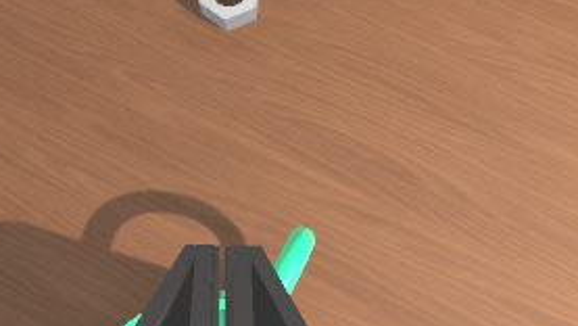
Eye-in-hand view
Find the depth of the spot at pixel [21, 115]. Use cm. Answer in JSON.

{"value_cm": 33.2}

Find the depth of the spot at pixel [497, 38]. Use cm. Answer in JSON.

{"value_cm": 34.8}

Find the depth of the spot at pixel [23, 92]. Use cm. Answer in JSON.

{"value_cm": 33.4}

Find the depth of the spot at pixel [159, 235]. Use cm. Answer in JSON.

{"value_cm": 32.3}

Can you measure the spot at pixel [497, 38] to the spot at pixel [23, 92] (cm)? Answer in JSON.

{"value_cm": 27.2}

Please determine how far apart the spot at pixel [21, 115] and the spot at pixel [159, 235] are. Use cm. Answer in JSON.

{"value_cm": 10.5}

